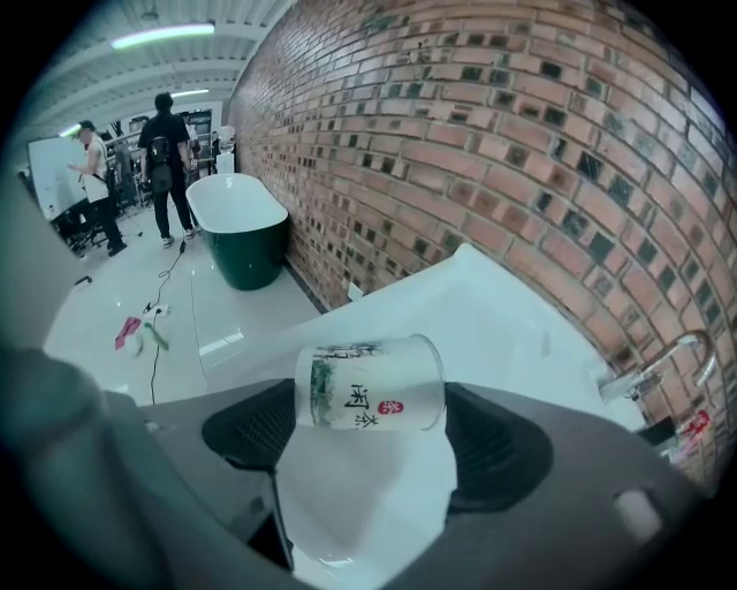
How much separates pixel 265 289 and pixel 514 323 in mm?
1421

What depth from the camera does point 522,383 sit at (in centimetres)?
18.6

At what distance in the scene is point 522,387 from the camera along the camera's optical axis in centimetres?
18.1

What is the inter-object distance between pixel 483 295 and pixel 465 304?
59mm

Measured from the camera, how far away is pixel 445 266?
330 mm

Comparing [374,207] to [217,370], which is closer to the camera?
[217,370]

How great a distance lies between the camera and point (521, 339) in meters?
0.239

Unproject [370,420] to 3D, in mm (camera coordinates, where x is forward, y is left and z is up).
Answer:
(79, 0, -65)

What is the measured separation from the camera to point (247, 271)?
102.6cm

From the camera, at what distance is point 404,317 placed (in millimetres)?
218

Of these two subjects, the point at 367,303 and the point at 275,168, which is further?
the point at 275,168

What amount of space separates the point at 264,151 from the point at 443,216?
1721 mm

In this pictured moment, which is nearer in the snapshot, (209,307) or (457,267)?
(457,267)

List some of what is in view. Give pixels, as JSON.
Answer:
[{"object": "cup", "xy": [369, 385]}]

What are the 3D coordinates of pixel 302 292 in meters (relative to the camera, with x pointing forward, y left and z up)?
(1.285, 0.515, 0.022)

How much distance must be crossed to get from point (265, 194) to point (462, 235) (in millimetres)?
1533

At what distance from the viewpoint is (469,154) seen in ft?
0.998

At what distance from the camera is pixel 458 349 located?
0.692ft
